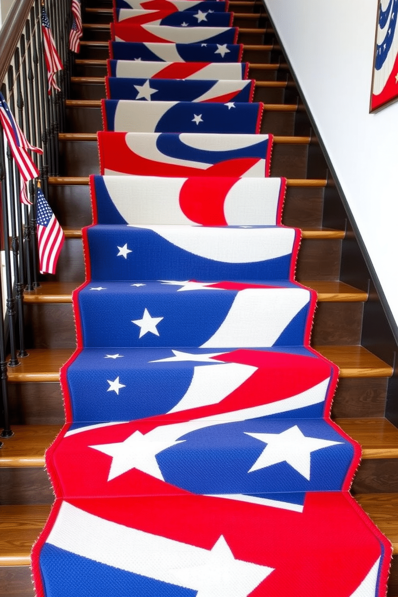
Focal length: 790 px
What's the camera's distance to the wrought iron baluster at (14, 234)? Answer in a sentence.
The wrought iron baluster at (14, 234) is at a depth of 214.7 centimeters.
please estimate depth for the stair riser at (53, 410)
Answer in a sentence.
Looking through the camera, the stair riser at (53, 410) is about 207.0 centimeters away.
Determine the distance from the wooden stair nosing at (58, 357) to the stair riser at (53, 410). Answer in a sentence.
A straight line from the wooden stair nosing at (58, 357) to the stair riser at (53, 410) would be 15.8 centimeters long.
